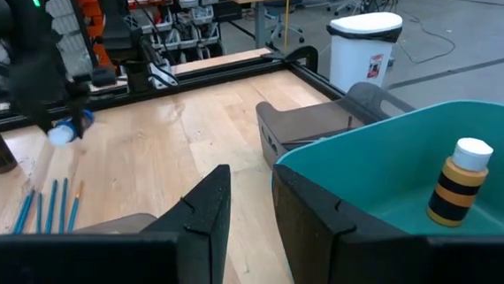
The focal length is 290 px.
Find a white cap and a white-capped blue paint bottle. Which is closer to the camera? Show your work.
White cap: at (473, 151), depth ≈ 26.5 cm
White-capped blue paint bottle: at (63, 134), depth ≈ 41.8 cm
Depths: 26.5 < 41.8
Closer: white cap
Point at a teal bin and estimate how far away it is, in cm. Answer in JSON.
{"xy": [375, 165], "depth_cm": 30.6}
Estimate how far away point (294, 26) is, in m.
3.971
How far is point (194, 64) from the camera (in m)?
0.794
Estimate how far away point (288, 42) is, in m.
3.474
